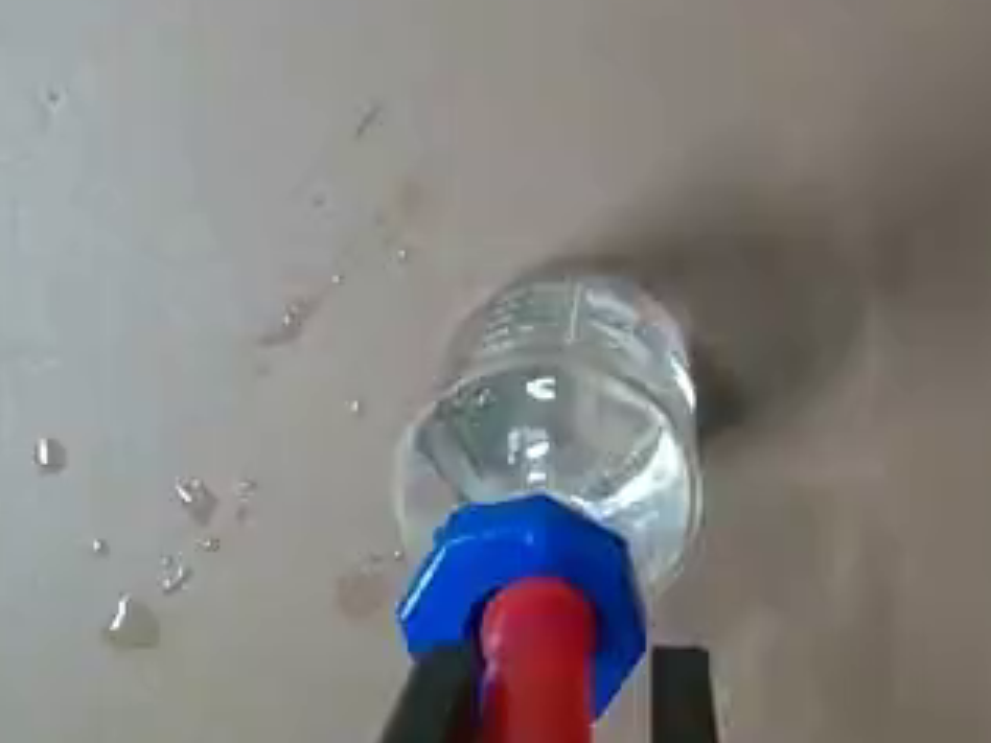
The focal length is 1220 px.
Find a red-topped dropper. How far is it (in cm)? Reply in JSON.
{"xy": [540, 634], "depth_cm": 15.6}
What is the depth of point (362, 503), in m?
0.28
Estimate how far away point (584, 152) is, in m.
0.26
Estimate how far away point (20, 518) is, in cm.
28.5
